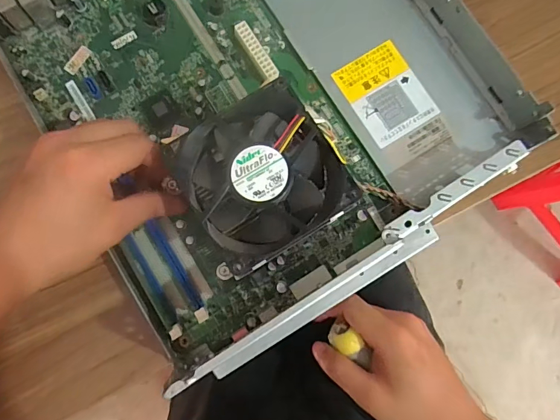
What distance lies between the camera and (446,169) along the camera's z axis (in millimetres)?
337

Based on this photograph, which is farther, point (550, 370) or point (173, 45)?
point (550, 370)

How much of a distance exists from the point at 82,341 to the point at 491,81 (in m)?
0.38

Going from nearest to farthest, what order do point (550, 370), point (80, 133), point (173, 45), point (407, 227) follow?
point (80, 133)
point (407, 227)
point (173, 45)
point (550, 370)

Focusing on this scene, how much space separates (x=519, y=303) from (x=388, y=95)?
943mm

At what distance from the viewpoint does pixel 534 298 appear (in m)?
1.06

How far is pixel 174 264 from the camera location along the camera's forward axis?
0.30 meters

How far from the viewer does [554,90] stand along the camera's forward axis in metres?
0.36

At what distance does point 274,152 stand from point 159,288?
0.14 meters

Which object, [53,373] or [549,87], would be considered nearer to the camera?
[53,373]

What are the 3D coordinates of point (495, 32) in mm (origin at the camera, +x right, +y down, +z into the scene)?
(181, -150, 360)

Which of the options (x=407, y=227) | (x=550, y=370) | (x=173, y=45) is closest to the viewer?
(x=407, y=227)

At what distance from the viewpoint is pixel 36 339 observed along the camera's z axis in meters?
0.29

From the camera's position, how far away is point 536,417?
1038 mm

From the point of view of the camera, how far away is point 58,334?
0.964 ft

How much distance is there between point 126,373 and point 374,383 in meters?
0.18

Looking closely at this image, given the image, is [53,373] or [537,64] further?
[537,64]

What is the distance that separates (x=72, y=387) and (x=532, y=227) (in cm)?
107.9

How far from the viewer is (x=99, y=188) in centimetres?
23.0

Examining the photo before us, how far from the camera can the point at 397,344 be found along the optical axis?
0.31 metres

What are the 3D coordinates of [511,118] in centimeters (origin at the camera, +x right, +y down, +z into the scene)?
(18.3, -7.3, 33.9)

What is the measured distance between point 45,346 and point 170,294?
0.10 meters

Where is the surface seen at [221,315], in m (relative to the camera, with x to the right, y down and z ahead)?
(-0.044, 0.078, 0.301)
